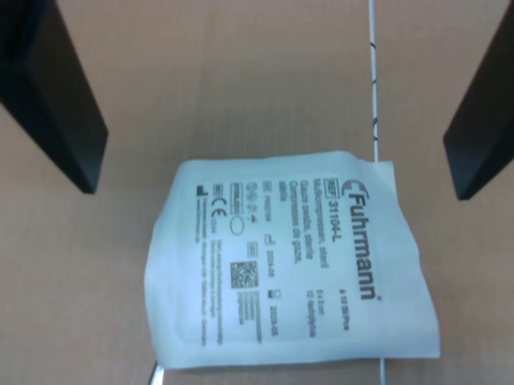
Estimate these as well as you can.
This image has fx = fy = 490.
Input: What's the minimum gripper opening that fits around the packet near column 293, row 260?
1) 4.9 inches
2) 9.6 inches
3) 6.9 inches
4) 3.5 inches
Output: 4)
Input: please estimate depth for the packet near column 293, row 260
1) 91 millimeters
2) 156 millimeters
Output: 2)
